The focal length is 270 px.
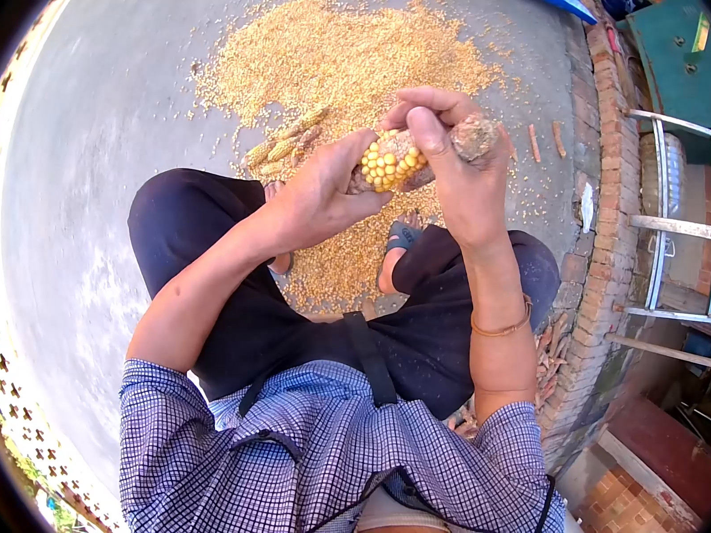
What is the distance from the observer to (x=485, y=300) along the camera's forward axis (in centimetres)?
23.8

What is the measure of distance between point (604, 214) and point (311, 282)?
111.0 centimetres

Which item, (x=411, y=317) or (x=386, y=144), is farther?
(x=411, y=317)

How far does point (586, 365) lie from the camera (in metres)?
0.78

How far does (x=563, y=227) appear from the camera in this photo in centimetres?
76.8

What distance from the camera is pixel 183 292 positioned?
0.687 ft

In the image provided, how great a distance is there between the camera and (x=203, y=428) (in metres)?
0.23

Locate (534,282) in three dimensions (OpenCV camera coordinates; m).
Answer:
(0.212, 0.020, 0.276)

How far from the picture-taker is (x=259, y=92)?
0.62 meters

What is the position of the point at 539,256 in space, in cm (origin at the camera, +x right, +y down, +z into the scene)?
(22.3, -1.1, 27.9)

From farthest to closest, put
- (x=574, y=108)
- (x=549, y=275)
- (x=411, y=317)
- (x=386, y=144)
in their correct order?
(x=574, y=108), (x=411, y=317), (x=549, y=275), (x=386, y=144)

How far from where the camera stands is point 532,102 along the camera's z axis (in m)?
0.67

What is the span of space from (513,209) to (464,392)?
636 mm

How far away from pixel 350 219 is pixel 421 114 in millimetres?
95

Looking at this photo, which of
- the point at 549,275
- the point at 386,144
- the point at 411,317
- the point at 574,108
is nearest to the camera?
the point at 386,144

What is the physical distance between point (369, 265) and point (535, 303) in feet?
1.68

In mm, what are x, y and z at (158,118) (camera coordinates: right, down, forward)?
(-634, -457, 597)

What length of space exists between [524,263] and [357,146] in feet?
0.77

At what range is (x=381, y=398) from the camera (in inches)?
13.15

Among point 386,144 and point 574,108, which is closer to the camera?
point 386,144

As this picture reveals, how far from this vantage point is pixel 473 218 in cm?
17.4

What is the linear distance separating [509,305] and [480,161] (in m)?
0.14

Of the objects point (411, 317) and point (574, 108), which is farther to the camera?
point (574, 108)
